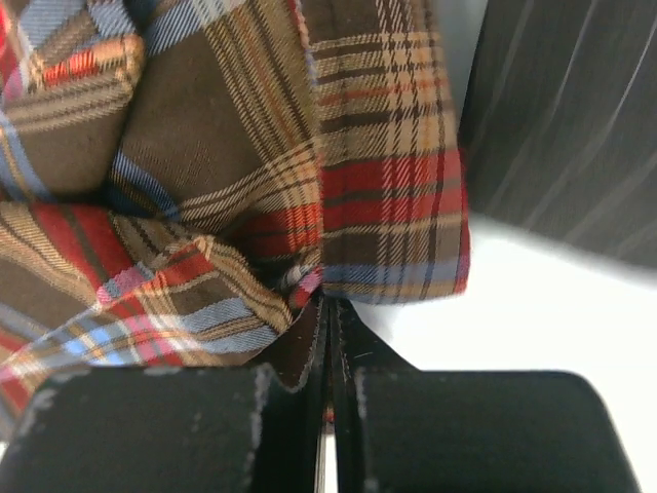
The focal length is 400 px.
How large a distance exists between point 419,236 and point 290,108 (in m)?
0.060

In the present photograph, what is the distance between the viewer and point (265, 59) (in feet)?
0.420

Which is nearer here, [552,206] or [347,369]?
[347,369]

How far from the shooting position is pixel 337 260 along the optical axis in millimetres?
130

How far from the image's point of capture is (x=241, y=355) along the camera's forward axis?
0.515 feet

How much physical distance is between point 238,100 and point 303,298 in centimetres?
7.4

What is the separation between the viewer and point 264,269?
0.526 ft

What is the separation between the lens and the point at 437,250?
0.427 feet

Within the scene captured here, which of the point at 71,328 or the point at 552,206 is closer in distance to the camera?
the point at 552,206

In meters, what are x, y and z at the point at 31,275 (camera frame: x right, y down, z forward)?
(-0.123, 0.013, 0.161)

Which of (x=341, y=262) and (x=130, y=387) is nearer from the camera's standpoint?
(x=130, y=387)

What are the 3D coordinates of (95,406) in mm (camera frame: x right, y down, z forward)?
(-19, 13, 32)

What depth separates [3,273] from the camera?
161 mm

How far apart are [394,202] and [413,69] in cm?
3.8

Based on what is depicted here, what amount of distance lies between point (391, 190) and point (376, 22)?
0.152 feet

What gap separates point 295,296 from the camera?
0.156m

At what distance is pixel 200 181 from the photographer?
0.146 meters

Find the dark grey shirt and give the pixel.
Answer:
[575, 123]
